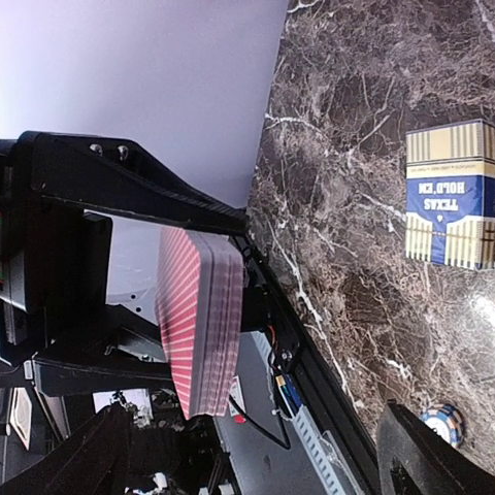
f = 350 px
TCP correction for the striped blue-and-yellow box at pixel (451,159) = 123 millimetres right and 54 millimetres up.
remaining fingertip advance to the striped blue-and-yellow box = 136 millimetres.
